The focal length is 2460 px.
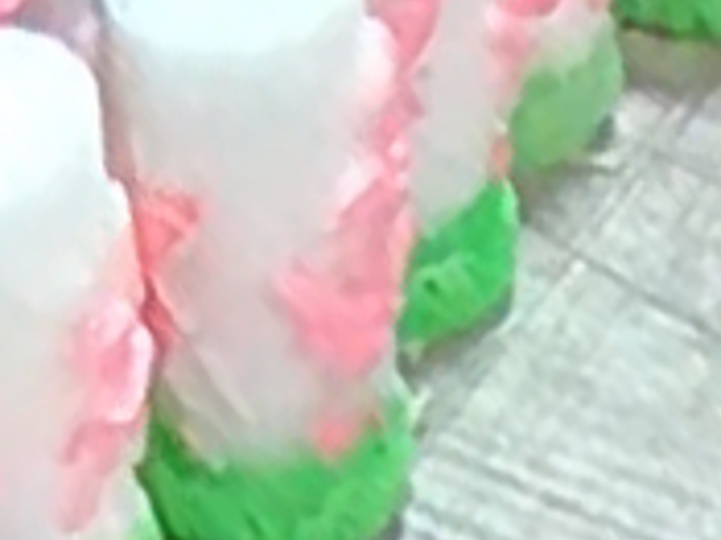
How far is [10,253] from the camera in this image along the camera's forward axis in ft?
1.037

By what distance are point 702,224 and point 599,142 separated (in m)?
0.027

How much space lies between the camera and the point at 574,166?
0.463m

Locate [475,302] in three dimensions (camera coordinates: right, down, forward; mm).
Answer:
(20, 6, 427)

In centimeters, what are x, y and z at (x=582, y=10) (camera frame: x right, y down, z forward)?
(4.0, -4.6, 44.3)

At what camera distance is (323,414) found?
1.208ft

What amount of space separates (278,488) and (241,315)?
0.110ft

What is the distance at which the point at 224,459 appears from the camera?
37.2 cm

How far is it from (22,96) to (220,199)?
0.127ft

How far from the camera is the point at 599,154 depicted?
1.532 ft

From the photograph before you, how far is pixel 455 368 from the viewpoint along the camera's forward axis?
1.389 ft

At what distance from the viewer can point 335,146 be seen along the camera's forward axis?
34.3 cm

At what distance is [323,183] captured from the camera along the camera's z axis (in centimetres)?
34.5

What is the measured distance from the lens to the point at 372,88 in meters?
0.342

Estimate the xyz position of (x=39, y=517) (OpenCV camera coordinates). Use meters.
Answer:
(-0.044, 0.034, 0.339)
